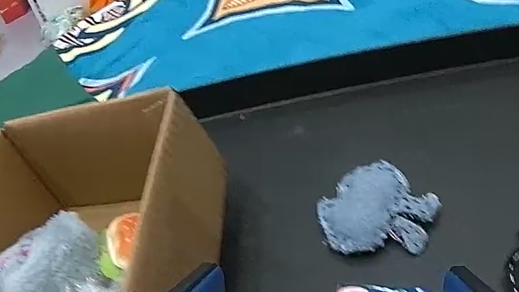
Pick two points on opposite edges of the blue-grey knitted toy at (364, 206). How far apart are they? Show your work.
Physical size ≈ 7.4 cm
Opposite edges: (317, 206), (439, 207)
Apparent size = √((439 - 317)² + (207 - 206)²) = 122 px
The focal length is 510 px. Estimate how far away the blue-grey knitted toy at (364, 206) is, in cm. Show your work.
Depth = focal length × physical size / apparent size = 510 × 7.4 / 122 = 30.9 cm
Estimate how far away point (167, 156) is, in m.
0.260
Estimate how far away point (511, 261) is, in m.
0.262
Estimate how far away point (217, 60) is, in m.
0.471
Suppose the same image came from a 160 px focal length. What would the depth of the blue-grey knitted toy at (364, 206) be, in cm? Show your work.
Depth = focal length × physical size / apparent size = 160 × 7.4 / 122 = 9.7 cm
